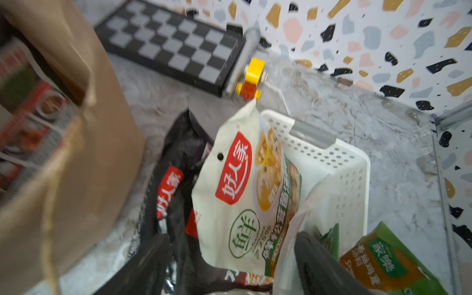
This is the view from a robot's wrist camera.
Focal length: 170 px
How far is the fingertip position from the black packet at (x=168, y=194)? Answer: About 9.0 cm.
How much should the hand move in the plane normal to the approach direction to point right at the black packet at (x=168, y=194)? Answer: Left: 6.3 cm; down: 2.2 cm.
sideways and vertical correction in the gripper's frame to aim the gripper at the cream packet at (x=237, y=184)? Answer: Right: 0.4 cm; down: 2.8 cm.
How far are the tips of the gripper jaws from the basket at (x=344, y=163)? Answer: About 31.7 cm.
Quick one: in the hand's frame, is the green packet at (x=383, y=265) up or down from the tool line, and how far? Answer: Down: 11.3 cm.
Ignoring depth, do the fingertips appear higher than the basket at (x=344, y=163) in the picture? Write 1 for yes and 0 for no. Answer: 0.
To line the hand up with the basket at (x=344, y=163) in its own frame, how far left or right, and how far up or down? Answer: Right: 21.7 cm; down: 8.4 cm.
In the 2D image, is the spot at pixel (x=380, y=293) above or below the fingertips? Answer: Below.
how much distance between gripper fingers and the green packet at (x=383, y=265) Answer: About 21.4 cm.
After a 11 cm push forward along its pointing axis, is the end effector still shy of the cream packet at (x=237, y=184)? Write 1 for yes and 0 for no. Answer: 0
